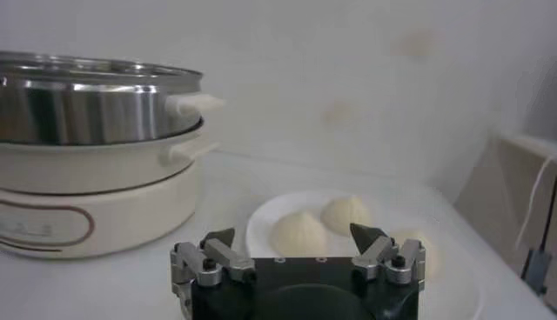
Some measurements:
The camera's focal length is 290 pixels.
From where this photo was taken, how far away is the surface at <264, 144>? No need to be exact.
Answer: Around 29 inches.
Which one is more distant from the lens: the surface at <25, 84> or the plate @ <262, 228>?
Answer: It would be the plate @ <262, 228>.
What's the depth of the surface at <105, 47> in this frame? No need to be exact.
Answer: Estimated at 27 inches.
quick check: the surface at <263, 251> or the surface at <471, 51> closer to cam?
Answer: That would be the surface at <263, 251>.
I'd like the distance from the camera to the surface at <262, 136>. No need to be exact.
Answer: It's about 29 inches away.
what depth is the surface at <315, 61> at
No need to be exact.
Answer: 26 inches or so.
